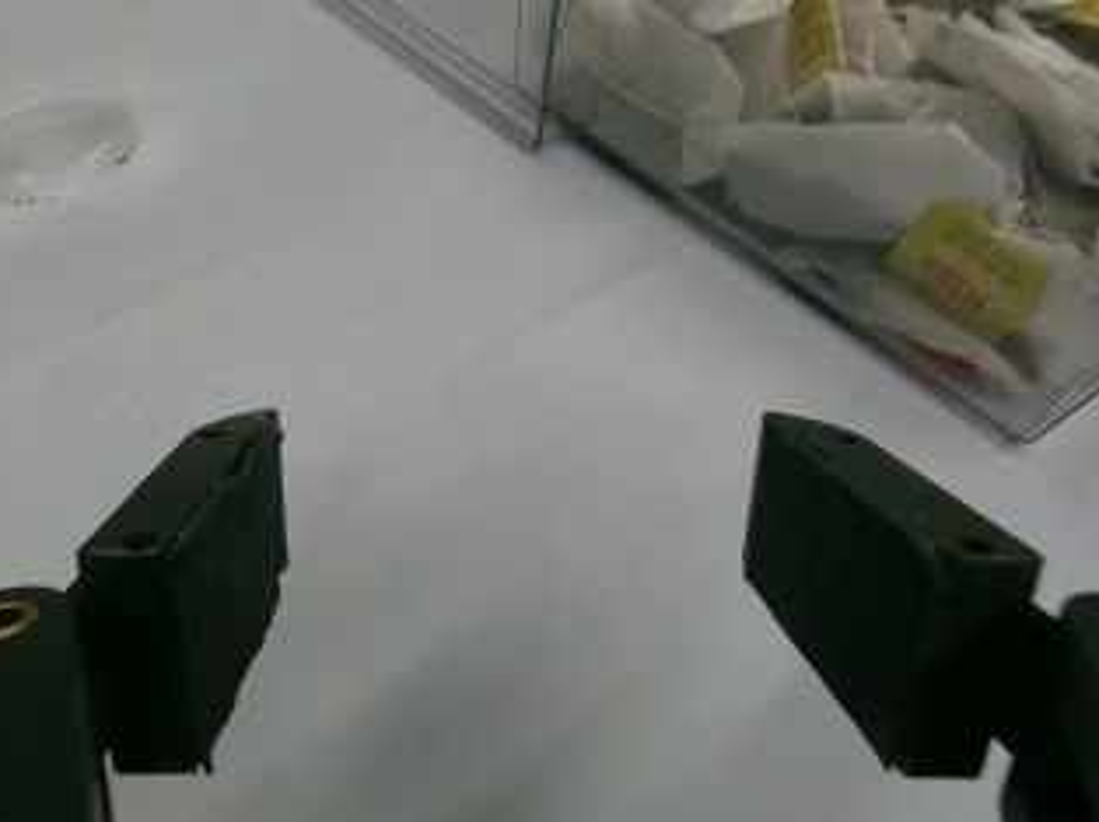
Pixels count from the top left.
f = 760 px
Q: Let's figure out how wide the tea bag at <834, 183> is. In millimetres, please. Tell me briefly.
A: It's about 25 millimetres across.
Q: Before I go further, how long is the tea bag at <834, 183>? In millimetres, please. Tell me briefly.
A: Probably 56 millimetres.
